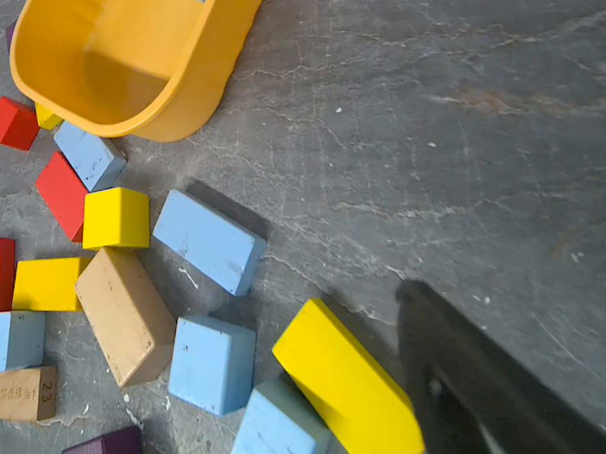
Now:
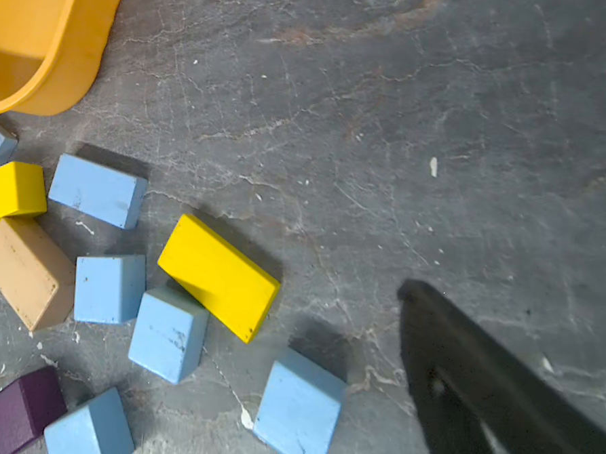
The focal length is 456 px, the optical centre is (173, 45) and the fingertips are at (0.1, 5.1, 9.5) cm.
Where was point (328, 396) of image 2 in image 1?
out of view
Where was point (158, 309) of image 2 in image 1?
[270, 416]
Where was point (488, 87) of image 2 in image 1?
out of view
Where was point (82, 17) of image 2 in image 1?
[212, 40]
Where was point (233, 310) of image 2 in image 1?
[366, 444]
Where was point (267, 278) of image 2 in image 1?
[414, 415]
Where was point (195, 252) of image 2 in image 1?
[321, 350]
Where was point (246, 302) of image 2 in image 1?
[384, 440]
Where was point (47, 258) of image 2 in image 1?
[145, 305]
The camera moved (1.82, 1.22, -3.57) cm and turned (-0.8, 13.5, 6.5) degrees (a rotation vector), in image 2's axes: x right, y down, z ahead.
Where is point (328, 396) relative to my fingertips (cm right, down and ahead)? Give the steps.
Match in image 1: out of view, so can't triangulate
Estimated depth ≈ 19.5 cm
Right of the camera ≈ 6.7 cm
Down from the camera ≈ 14.1 cm
From the fingertips = (right, down, depth) − fingertips = (6.7, 14.1, 19.5) − (0.1, 5.1, 9.5) = (6.6, 9.0, 10.0) cm
Would closing now pinch that exact spot? no
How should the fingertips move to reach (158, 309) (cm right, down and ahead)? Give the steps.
Match in image 1: (270, 416)
Lens distortion: small
With the camera's turn undone = (270, 416) rotated by (0.8, -13.5, -6.5) degrees = (200, 387)
Parallax in y = 387 − 309 = 78 px
Pixels from centre = 387 − 45 = 342 px
Depth = (focal length × move down − pixels from centre × move ahead) ÷ parallax = (456 × 1.22 − 342 × (-3.57)) ÷ 78 = (556.32 − (-1220.94)) ÷ 78 = 1777.26 ÷ 78 = 22.8 cm
Right of the camera ≈ -0.8 cm
Down from the camera ≈ 12.3 cm
From the fingertips = (right, down, depth) − fingertips = (-0.8, 12.3, 22.8) − (0.1, 5.1, 9.5) = (-0.9, 7.2, 13.3) cm
Would closing now pinch that exact spot? no
